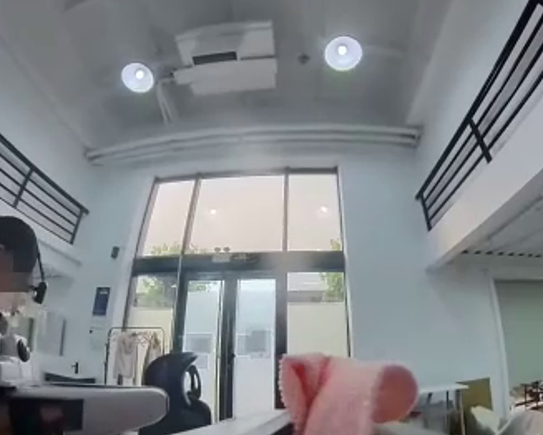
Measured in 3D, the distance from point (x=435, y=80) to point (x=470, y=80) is 89 centimetres.
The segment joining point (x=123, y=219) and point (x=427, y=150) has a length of 524 centimetres.
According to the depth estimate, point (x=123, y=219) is 429 centimetres from the camera.
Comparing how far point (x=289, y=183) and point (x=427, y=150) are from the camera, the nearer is point (x=427, y=150).
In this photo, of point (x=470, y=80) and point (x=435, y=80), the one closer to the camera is point (x=470, y=80).
